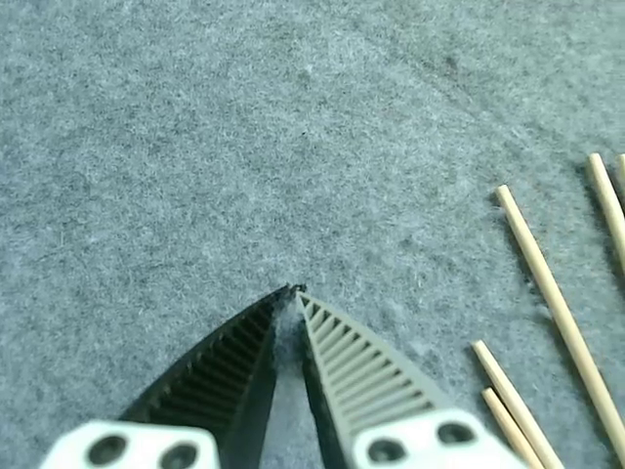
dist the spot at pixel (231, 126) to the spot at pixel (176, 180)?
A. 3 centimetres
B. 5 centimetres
A.
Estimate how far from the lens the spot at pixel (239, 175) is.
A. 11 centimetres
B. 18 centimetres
B.
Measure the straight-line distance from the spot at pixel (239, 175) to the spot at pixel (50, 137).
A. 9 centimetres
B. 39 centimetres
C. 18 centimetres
A.
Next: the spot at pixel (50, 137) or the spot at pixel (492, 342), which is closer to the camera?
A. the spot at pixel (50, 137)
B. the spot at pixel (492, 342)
B.
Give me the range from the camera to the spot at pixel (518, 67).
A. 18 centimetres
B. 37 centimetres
A.
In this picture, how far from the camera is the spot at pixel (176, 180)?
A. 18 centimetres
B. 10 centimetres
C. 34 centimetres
A.
